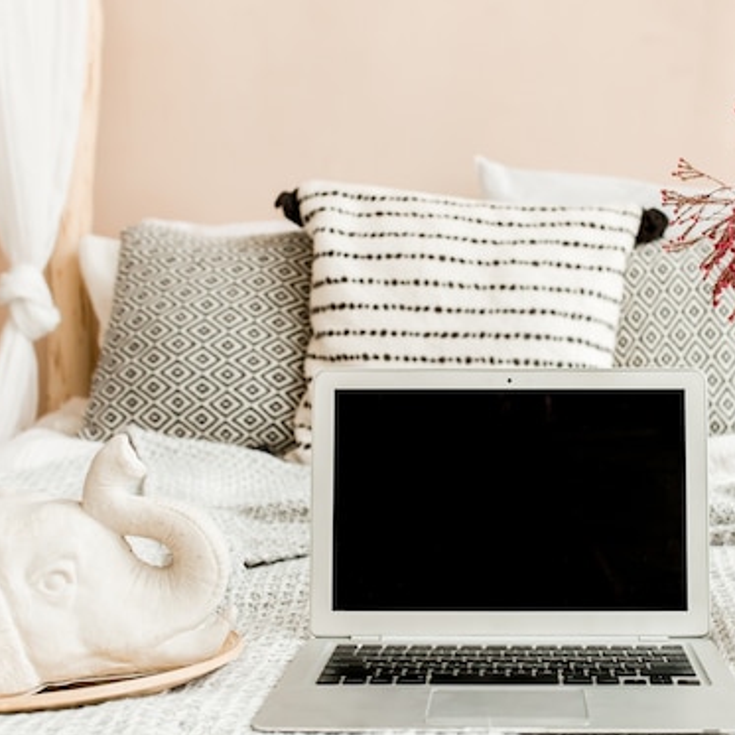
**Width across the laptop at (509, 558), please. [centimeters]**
Approximately 32.1 centimeters

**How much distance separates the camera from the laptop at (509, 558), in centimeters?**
Approximately 140.7 centimeters

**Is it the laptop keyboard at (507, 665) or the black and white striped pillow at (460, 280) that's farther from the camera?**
The black and white striped pillow

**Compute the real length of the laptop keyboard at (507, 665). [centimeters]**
Approximately 28.3 centimeters

